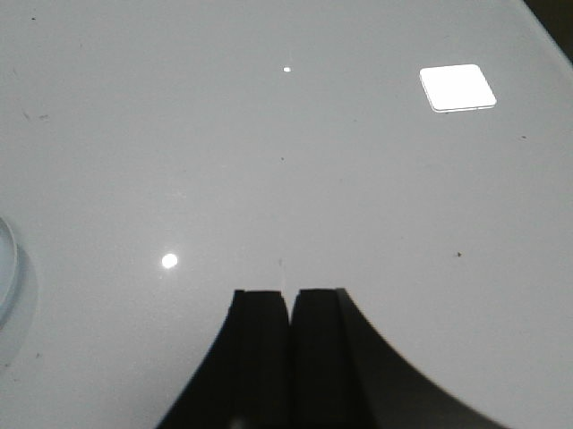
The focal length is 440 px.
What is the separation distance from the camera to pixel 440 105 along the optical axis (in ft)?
1.588

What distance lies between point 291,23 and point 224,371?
0.580 m

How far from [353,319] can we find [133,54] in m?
0.558

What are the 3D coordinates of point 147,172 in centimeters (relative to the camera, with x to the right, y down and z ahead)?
(-13.7, -3.2, 44.5)

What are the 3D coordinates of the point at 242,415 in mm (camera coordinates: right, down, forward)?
(-6, 33, 69)

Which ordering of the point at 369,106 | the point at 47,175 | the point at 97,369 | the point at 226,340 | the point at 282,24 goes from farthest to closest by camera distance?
the point at 282,24 > the point at 369,106 > the point at 47,175 > the point at 97,369 > the point at 226,340

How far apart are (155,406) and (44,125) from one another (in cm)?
34.0

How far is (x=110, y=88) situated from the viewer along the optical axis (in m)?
0.527

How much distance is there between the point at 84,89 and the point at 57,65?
67 mm

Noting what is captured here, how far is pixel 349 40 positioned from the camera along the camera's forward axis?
564mm

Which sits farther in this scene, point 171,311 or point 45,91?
point 45,91

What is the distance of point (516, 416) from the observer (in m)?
0.299

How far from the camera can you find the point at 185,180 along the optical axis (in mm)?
436

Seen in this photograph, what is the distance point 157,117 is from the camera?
0.493 meters

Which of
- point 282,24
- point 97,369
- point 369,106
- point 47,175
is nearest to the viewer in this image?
point 97,369

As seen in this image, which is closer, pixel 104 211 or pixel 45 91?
pixel 104 211

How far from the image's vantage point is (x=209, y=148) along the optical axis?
1.512ft

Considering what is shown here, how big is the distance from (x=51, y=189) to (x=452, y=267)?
0.380m

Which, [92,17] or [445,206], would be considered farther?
[92,17]

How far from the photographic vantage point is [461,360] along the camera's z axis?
1.058ft

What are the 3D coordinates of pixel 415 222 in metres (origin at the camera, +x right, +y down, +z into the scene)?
(0.118, 0.017, 0.394)

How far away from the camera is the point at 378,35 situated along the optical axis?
567 millimetres

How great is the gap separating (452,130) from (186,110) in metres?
0.289
